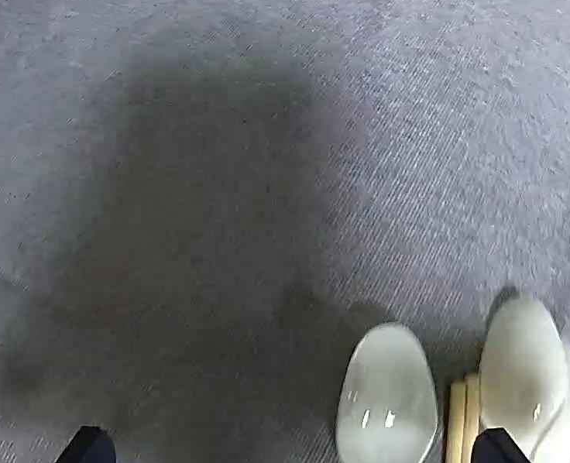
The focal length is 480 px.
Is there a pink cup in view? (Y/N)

N.

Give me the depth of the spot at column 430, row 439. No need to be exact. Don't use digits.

Fourteen centimetres.

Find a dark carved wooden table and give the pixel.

No dark carved wooden table in view.

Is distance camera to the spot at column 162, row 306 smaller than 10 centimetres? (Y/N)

N.

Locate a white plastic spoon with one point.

column 386, row 445

